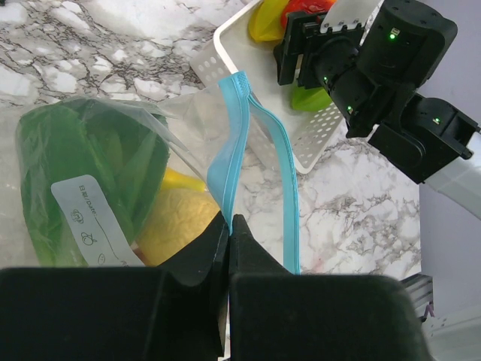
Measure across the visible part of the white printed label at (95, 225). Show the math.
Actual size ≈ 3.0 cm
Edges: (74, 237), (114, 215)
Size in pixels = √((114 − 74)² + (237 − 215)²) = 46 px
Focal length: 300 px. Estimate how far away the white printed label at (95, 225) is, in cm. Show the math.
Depth = focal length × actual size ÷ size in pixels = 300 × 3.0 ÷ 46 = 19.6 cm
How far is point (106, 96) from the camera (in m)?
0.327
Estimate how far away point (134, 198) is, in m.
0.218
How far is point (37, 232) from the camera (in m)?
0.213
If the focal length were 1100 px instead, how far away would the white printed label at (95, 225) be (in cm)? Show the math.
Depth = focal length × actual size ÷ size in pixels = 1100 × 3.0 ÷ 46 = 71.7 cm
